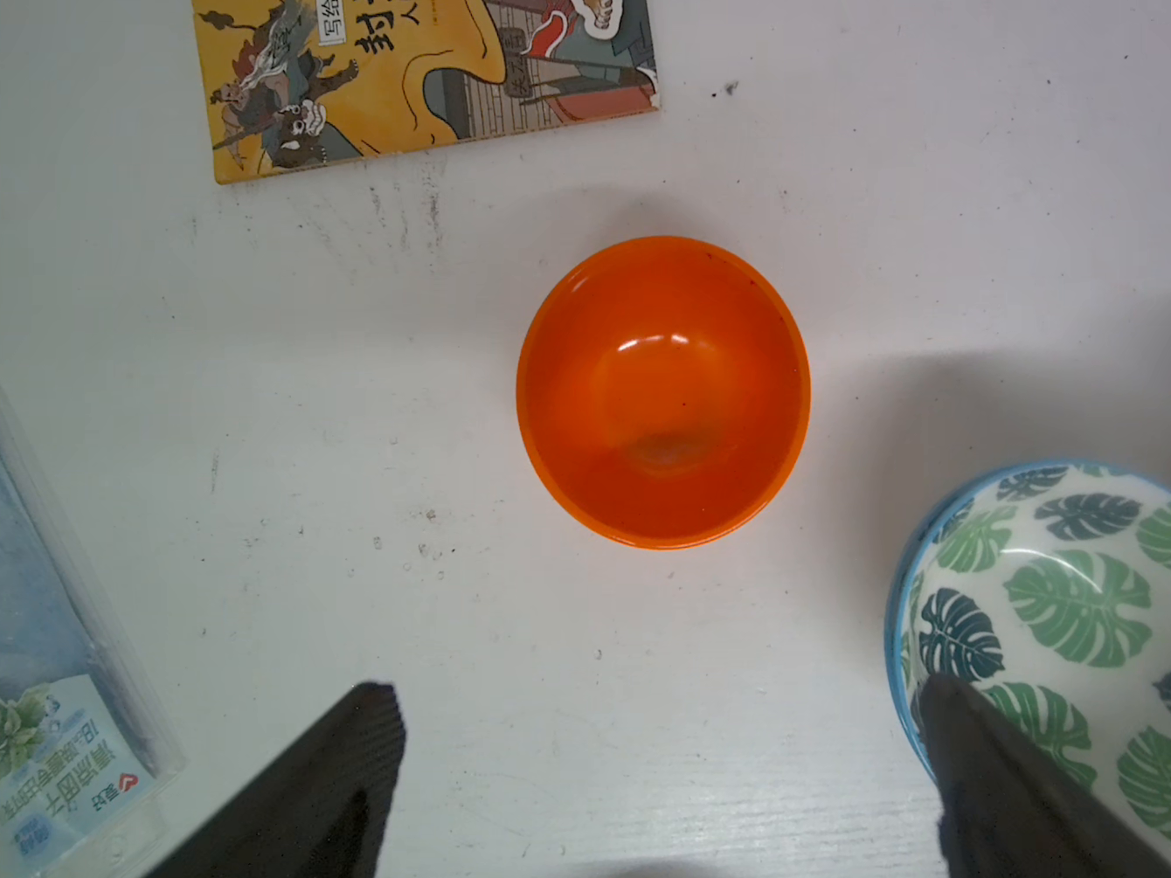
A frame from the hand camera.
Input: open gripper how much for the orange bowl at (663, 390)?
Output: About 0.11 meters
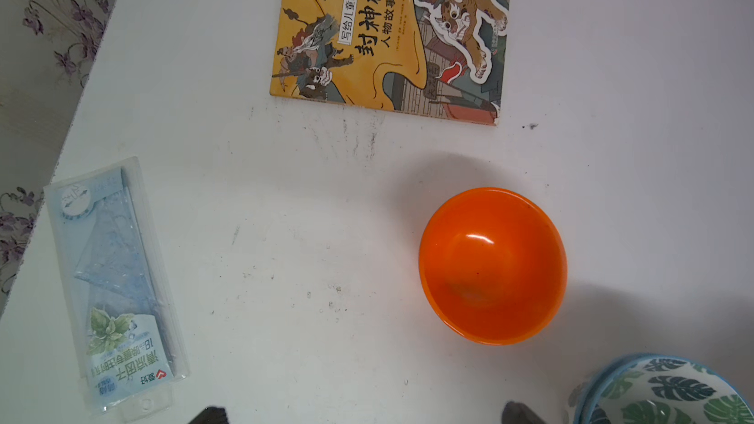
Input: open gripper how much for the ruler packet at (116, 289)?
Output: About 0.09 meters
